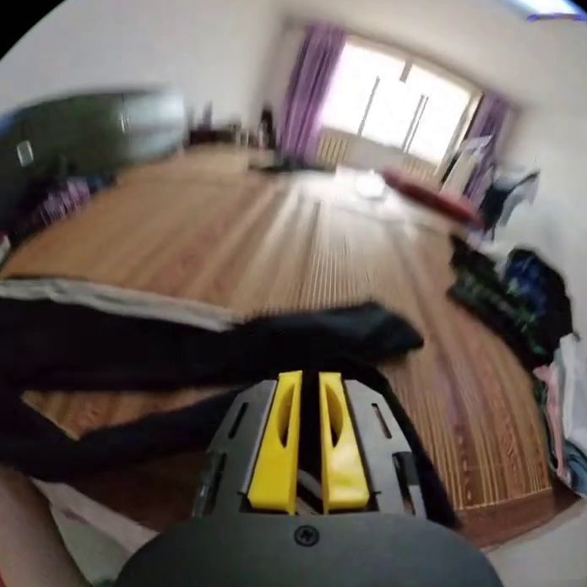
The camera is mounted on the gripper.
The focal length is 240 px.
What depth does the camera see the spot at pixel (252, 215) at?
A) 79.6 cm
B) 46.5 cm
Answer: A
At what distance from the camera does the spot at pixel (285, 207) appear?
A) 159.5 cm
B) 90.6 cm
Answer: B
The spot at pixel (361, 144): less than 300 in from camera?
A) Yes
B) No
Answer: A
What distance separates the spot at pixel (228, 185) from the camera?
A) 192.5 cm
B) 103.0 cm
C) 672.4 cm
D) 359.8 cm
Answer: B
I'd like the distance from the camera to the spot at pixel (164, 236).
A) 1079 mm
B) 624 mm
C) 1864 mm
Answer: B
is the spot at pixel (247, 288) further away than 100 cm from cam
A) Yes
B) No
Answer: B
